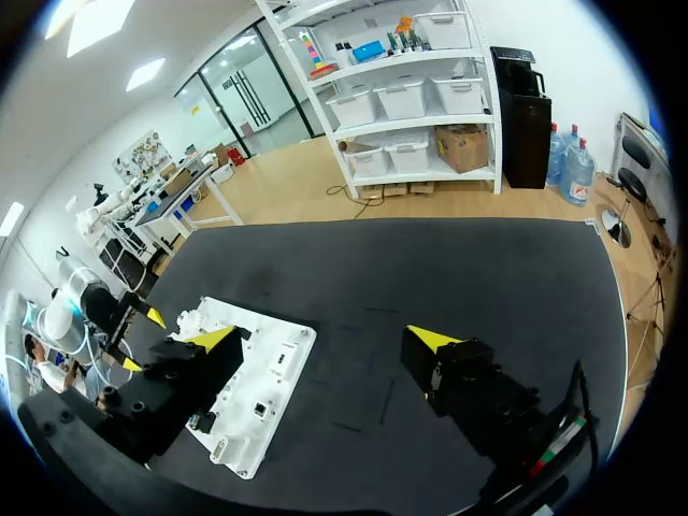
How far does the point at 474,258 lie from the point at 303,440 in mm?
329

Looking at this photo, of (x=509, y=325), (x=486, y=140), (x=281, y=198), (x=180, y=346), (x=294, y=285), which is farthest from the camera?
(x=281, y=198)

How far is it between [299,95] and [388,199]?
2.098 m

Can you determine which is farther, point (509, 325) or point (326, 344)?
point (326, 344)

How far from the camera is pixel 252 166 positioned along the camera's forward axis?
3.262 m

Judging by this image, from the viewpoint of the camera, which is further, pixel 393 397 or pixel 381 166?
pixel 381 166

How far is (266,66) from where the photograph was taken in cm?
214.8

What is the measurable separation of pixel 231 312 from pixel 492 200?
1484 millimetres

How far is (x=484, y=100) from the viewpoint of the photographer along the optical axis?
0.817 m

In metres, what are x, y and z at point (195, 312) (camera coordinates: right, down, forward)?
(-0.283, 0.125, 0.398)

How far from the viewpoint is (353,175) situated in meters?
1.570

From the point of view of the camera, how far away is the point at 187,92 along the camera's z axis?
246.0 cm

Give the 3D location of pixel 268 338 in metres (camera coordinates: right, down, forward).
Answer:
(-0.097, 0.131, 0.320)

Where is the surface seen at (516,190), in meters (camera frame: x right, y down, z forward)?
(1.223, -0.406, 1.100)

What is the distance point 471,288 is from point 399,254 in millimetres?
124

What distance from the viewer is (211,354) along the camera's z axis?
0.244 ft

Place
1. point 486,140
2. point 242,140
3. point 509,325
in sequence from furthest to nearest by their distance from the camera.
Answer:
1. point 242,140
2. point 486,140
3. point 509,325

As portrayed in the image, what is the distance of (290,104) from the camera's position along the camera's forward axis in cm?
258.2

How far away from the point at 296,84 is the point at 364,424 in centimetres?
321.2

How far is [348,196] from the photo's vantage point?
171.0cm

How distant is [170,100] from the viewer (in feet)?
7.987

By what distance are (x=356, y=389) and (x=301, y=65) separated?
1.533 meters

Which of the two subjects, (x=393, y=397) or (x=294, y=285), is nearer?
(x=393, y=397)
